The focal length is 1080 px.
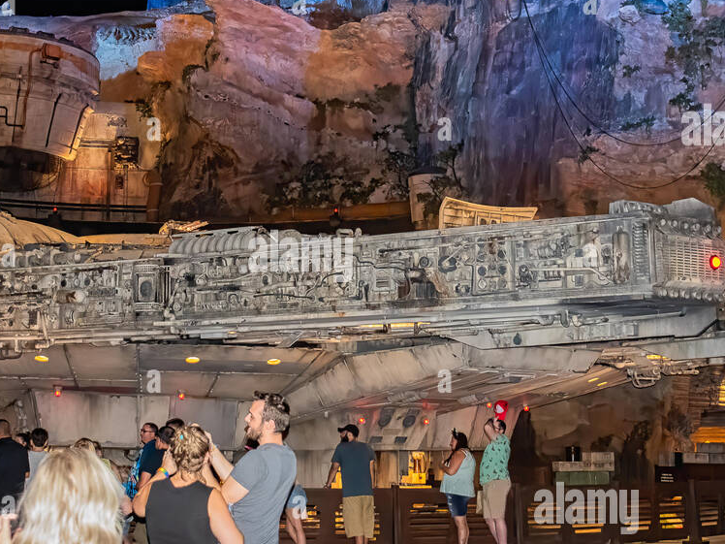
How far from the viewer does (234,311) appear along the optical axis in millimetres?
18127

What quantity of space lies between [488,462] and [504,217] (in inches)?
472

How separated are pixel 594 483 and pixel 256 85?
3391 cm

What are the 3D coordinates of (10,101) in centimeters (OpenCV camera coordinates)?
(-1243, -602, 3756)

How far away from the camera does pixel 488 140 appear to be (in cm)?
4479

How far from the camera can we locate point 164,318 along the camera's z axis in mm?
18582

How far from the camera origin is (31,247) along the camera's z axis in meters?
20.0

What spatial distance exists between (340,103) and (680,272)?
36245mm

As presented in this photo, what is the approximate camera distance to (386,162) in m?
50.5

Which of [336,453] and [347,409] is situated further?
[347,409]

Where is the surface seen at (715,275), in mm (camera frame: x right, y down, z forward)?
(5376, 66, 16780)

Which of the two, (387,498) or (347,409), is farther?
(347,409)

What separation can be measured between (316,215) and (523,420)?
1249cm

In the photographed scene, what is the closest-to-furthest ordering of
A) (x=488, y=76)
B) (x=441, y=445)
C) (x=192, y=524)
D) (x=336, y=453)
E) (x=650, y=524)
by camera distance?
1. (x=192, y=524)
2. (x=336, y=453)
3. (x=650, y=524)
4. (x=441, y=445)
5. (x=488, y=76)

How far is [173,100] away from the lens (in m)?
49.6

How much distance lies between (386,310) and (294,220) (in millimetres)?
27369

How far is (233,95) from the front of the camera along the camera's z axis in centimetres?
4967

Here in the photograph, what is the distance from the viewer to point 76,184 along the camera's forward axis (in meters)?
42.0

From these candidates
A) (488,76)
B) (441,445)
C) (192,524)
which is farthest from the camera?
(488,76)

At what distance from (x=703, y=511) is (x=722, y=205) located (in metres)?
16.7

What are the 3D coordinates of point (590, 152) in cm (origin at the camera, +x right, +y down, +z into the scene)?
(802, -419, 3863)

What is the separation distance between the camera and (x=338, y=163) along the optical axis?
166 feet

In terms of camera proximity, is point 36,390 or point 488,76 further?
point 488,76
